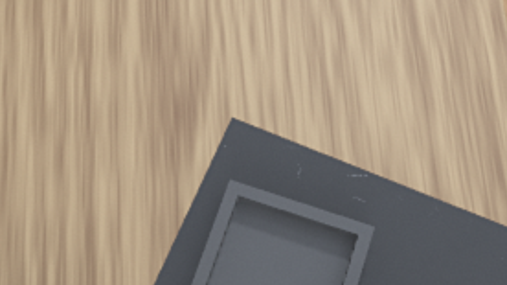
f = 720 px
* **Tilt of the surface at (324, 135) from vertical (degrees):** 90
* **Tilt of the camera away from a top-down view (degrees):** 20
